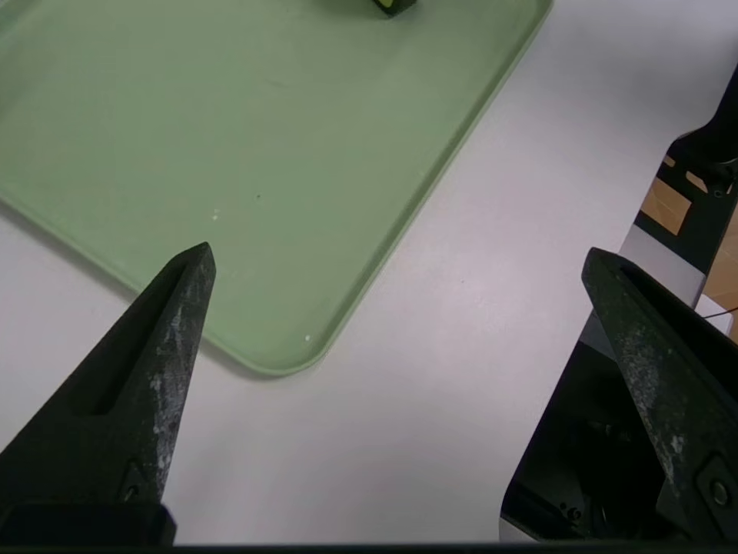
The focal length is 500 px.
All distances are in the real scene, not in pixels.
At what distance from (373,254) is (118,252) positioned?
0.150 meters

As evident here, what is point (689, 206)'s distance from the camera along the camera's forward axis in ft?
1.688

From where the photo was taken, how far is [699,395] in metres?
0.081

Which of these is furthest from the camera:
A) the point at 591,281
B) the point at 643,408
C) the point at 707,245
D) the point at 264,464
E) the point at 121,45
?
the point at 707,245

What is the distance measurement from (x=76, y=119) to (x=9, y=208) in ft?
0.209

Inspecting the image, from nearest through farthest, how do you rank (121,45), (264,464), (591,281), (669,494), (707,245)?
(591,281) < (264,464) < (121,45) < (669,494) < (707,245)

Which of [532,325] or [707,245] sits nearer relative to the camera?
[532,325]

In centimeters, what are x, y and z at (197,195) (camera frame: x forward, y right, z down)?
(29.6, -10.3, -4.9)

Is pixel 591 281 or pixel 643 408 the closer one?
pixel 643 408

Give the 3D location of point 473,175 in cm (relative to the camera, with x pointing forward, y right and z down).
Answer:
(34.6, 7.3, -7.0)

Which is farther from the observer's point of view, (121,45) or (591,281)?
(121,45)

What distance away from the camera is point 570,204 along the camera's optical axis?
0.360 m

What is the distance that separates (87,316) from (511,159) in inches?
11.47

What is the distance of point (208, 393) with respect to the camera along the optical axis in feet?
0.902

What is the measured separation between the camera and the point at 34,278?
10.52 inches

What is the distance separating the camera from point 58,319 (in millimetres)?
265

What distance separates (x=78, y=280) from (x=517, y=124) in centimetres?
30.8

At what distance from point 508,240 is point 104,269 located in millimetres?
254

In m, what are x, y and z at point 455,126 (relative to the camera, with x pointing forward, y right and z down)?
(0.350, 0.061, -0.106)

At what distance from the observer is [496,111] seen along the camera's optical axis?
36.3cm

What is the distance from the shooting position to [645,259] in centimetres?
48.2

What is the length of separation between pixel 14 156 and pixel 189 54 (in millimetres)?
120

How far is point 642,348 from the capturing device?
0.098 meters
